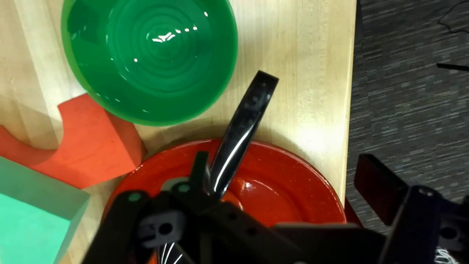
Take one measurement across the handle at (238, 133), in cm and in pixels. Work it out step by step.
Actual size: about 2.0 cm
Opposite edges: (227, 128), (251, 140)
Apparent size = sqrt((251 - 227)^2 + (140 - 128)^2) = 27 px
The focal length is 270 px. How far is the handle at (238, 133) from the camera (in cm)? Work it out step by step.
Distance = focal length * actual size / apparent size = 270 * 2.0 / 27 = 20.0 cm
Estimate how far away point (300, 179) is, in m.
0.260
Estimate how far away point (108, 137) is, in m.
0.225
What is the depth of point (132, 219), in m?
0.092
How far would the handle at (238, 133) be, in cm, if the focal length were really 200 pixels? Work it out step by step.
Distance = focal length * actual size / apparent size = 200 * 2.0 / 27 = 14.8 cm
